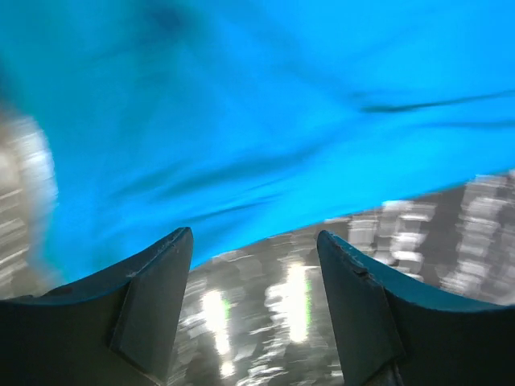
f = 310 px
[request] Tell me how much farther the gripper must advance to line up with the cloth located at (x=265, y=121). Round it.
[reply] 0.11 metres
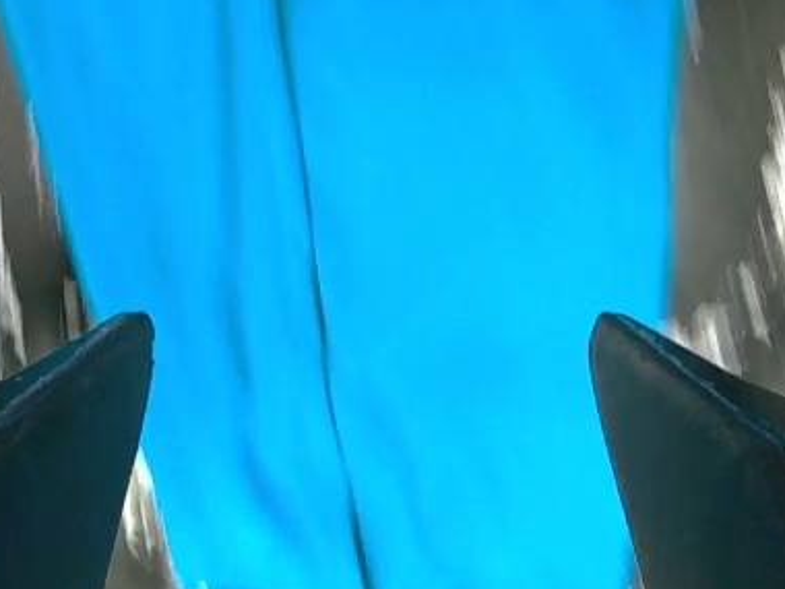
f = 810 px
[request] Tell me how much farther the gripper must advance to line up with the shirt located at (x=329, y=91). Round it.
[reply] 0.11 metres
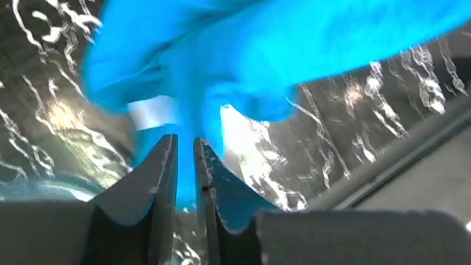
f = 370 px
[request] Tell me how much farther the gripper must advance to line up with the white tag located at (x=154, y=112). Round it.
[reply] 0.13 metres
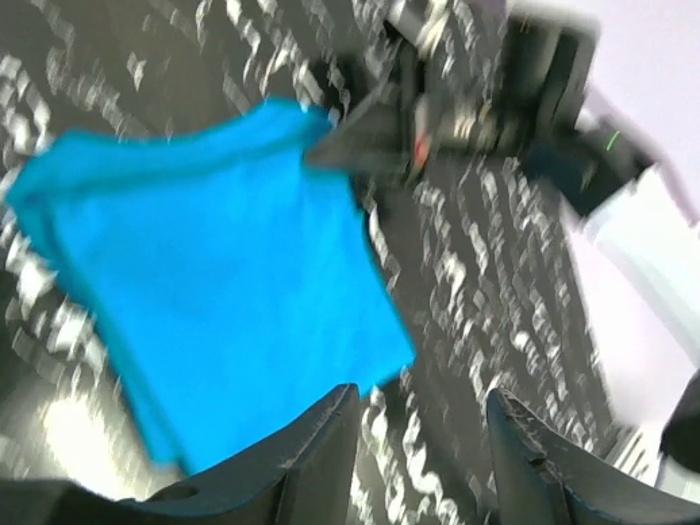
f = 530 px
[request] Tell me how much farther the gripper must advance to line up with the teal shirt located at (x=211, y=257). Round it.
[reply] 0.18 metres
